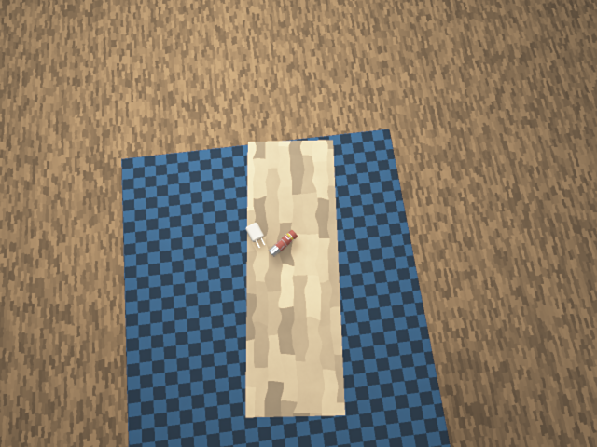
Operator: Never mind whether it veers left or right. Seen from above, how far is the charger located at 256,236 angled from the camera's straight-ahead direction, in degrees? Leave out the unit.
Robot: 28
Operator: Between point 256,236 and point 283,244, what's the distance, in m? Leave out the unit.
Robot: 0.064
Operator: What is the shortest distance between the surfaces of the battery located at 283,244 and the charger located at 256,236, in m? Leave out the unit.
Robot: 0.014
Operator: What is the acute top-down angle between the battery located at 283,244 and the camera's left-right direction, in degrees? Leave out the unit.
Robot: 42
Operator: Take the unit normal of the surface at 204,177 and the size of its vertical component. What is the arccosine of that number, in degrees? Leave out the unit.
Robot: 0
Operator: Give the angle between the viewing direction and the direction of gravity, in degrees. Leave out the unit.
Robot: 15
